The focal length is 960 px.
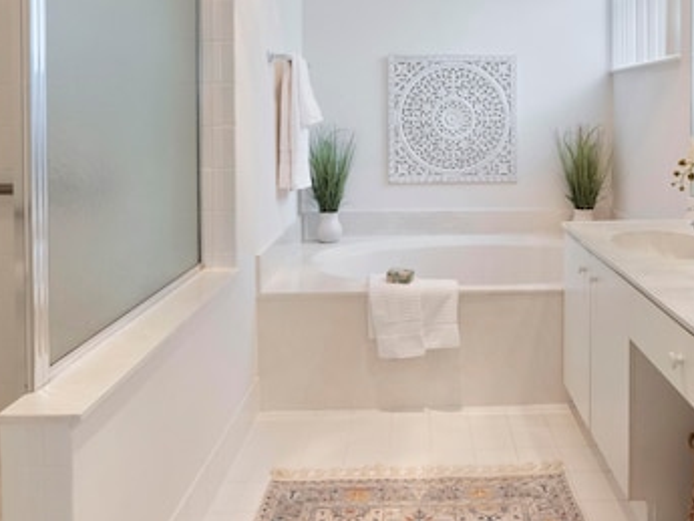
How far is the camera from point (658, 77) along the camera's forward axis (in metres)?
4.06

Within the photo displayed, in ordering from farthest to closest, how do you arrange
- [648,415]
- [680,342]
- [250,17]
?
1. [250,17]
2. [648,415]
3. [680,342]

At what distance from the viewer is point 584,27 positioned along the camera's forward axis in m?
5.05

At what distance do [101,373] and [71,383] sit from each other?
0.09m

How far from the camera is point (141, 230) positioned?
2.69 m

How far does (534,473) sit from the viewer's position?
3.12 m

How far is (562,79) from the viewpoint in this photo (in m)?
5.07

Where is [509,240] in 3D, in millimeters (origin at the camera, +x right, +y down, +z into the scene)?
(852, -106, 4961)

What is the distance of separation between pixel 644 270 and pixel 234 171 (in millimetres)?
1493

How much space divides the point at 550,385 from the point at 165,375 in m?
1.85

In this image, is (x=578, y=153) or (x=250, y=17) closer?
(x=250, y=17)

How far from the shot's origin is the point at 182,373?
8.87ft

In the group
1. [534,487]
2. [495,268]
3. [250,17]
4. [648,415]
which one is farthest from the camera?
[495,268]

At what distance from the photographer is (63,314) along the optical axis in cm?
209

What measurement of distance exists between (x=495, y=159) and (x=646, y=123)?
102cm

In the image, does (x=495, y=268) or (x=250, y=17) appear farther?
(x=495, y=268)

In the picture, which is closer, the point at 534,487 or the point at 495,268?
the point at 534,487

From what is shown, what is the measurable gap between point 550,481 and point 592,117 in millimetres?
2608

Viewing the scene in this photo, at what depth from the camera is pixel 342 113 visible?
16.9ft

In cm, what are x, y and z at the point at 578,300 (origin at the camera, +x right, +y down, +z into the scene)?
(84, 14, 340)

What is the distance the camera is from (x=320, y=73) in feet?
16.9

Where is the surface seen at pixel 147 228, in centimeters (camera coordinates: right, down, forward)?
(-55, -9, 275)

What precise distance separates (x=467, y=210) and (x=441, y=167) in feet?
0.88
